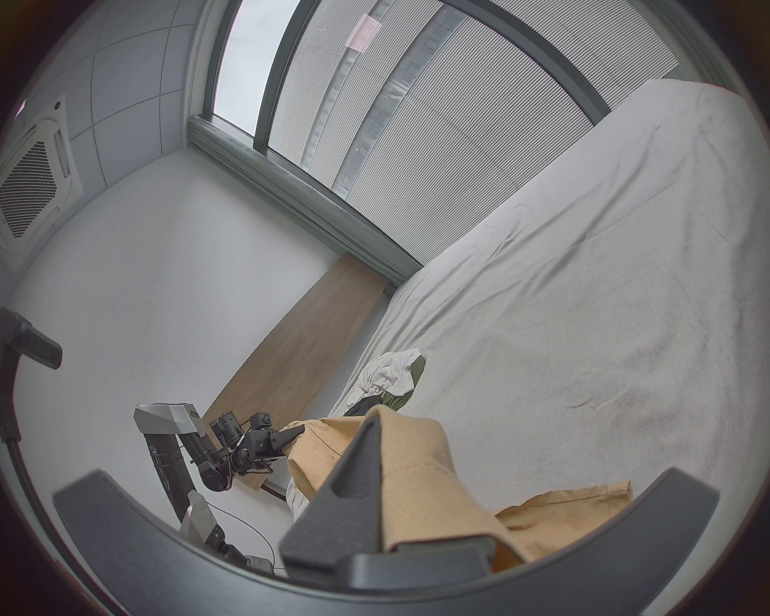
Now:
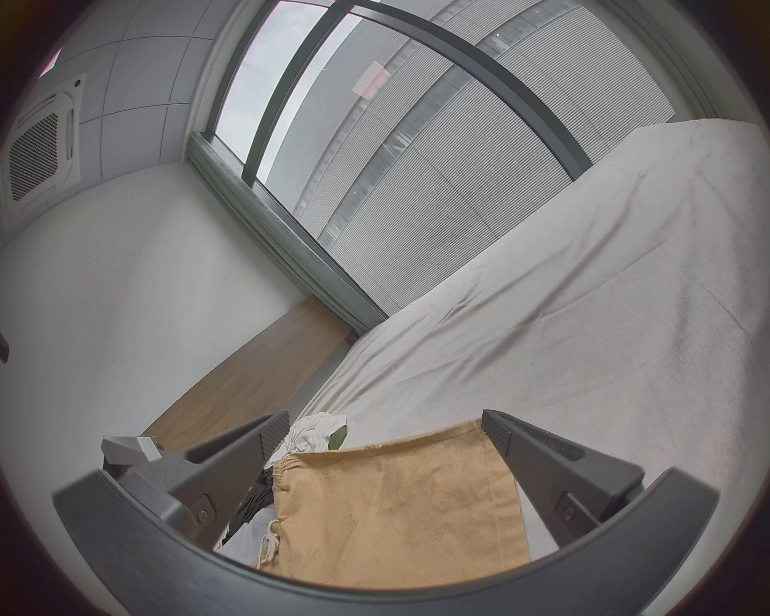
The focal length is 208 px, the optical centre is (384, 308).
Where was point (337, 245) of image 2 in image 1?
[366, 200]
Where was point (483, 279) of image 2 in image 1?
[525, 216]
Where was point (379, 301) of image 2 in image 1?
[412, 252]
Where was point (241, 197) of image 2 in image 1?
[260, 168]
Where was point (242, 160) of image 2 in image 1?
[250, 133]
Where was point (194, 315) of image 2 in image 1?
[237, 288]
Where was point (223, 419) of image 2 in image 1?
[286, 379]
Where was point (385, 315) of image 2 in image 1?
[420, 264]
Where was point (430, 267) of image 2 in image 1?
[462, 212]
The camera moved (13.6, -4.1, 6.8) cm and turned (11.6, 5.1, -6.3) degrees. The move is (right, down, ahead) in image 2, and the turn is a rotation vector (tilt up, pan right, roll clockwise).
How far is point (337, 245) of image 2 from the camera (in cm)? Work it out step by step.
Match in image 1: (366, 200)
Lens distortion: too large to triangulate
Depth ~ 133.9 cm
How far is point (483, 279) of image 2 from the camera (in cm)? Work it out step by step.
Match in image 1: (525, 216)
Lens distortion: too large to triangulate
Depth ~ 58.9 cm
